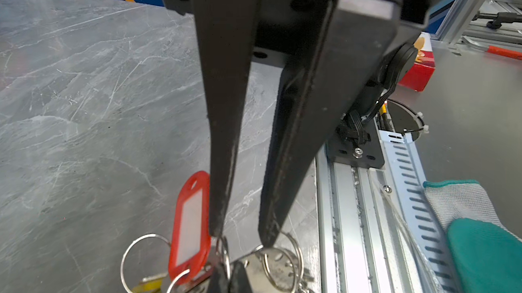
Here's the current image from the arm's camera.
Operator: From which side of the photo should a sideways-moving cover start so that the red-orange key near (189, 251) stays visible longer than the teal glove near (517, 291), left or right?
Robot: right
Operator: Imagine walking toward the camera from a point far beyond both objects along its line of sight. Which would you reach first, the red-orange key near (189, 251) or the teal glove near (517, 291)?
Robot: the teal glove
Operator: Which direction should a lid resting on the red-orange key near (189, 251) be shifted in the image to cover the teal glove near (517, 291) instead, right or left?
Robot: right
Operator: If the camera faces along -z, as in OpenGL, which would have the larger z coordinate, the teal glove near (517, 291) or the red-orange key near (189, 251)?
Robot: the red-orange key
